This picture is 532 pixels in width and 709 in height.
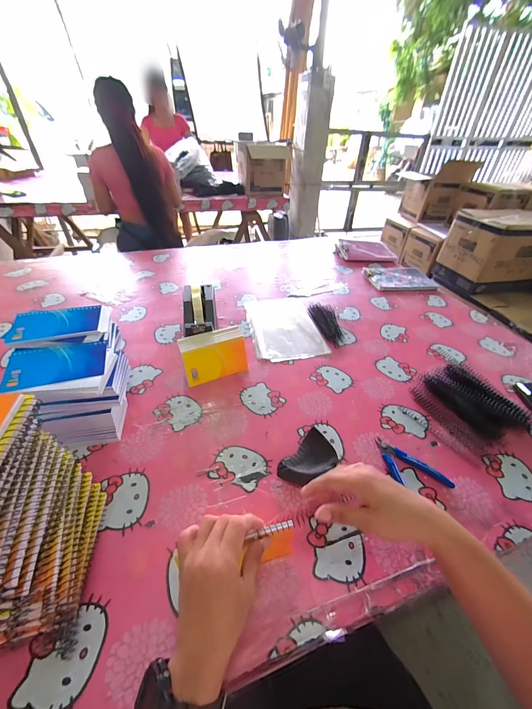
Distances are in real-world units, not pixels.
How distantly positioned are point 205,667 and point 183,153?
2.672 m

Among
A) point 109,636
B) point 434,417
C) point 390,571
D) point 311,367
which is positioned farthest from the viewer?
point 311,367

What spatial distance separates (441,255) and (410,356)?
1501mm

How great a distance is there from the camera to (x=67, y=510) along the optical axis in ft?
0.993

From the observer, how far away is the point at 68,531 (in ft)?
0.974

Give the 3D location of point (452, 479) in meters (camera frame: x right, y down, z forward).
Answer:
(0.298, 0.200, 0.454)

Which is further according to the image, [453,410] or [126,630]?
[453,410]

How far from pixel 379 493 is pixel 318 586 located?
0.161 metres

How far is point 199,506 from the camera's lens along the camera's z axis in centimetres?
40.8

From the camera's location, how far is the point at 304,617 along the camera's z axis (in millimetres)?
322

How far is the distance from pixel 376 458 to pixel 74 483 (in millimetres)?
431

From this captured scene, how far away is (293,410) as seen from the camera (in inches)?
21.42

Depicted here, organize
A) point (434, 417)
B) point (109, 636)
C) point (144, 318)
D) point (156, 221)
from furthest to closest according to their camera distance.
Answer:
point (156, 221)
point (144, 318)
point (434, 417)
point (109, 636)

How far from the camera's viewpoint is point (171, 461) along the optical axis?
458mm

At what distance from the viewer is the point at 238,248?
1.273m

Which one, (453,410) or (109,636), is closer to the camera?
(109,636)

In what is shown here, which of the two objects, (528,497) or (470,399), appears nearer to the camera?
(528,497)

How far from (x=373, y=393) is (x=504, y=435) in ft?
0.742

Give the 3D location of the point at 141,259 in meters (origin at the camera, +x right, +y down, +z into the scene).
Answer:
(-0.477, -0.363, 1.083)

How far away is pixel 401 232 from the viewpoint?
2157 mm

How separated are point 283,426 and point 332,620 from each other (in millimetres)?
263

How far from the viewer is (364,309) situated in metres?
0.846

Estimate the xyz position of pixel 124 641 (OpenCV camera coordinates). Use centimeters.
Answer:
(-15.2, 30.7, 30.2)
